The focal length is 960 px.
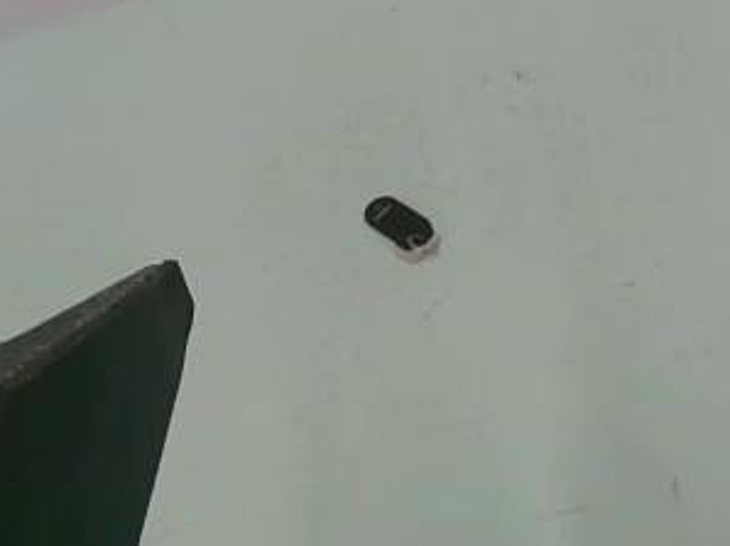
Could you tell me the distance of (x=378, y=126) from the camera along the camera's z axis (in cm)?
60.6

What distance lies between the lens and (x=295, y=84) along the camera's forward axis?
2.161 ft

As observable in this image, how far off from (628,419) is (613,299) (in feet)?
0.218

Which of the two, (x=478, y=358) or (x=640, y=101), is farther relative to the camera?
(x=640, y=101)

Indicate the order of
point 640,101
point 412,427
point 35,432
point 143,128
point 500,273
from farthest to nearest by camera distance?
point 143,128 → point 640,101 → point 500,273 → point 412,427 → point 35,432

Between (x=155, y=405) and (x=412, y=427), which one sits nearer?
(x=155, y=405)

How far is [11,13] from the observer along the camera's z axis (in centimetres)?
79.7

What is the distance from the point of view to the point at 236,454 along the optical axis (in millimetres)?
494

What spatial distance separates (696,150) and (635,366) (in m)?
0.140

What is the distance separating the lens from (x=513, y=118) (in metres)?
0.573

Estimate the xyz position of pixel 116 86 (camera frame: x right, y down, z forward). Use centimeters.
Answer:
(-18.3, -13.9, 72.2)

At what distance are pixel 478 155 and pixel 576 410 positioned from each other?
0.589 feet

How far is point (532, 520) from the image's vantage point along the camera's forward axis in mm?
424

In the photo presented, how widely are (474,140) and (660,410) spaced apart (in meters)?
0.211

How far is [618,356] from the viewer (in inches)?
17.97

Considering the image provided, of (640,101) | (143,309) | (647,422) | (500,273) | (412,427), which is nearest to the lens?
(143,309)

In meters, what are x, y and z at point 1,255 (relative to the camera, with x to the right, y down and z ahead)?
(-0.232, -0.013, 0.644)

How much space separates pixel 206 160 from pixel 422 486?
28.6cm

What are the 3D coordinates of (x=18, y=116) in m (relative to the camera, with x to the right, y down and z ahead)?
(-0.258, -0.119, 0.737)

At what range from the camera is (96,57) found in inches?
29.77

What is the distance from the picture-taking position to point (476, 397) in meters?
0.469

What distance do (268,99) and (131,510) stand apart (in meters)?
0.547

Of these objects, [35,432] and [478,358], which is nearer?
[35,432]
